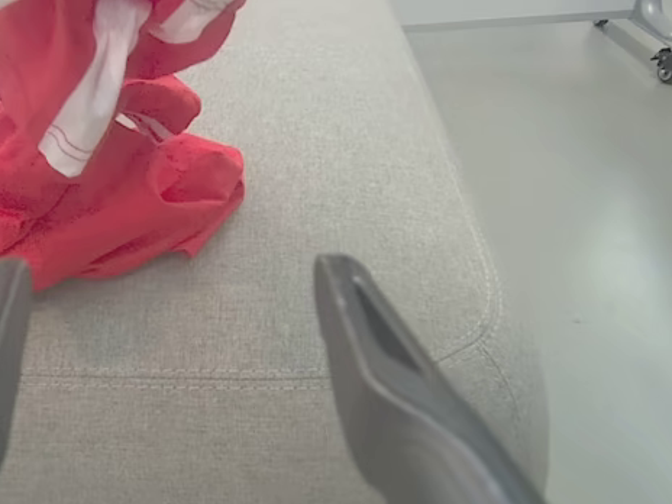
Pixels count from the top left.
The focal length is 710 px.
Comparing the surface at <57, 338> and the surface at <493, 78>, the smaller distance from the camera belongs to the surface at <57, 338>.
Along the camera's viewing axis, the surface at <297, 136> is fifty centimetres out.
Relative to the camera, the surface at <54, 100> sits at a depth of twenty-eight centimetres.
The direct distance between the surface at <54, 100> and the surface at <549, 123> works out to one hundred fifteen centimetres.
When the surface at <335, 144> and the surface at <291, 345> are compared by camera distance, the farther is the surface at <335, 144>.
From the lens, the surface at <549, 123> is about one hundred thirty-one centimetres away.
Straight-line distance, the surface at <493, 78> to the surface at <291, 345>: one hundred twenty-one centimetres.
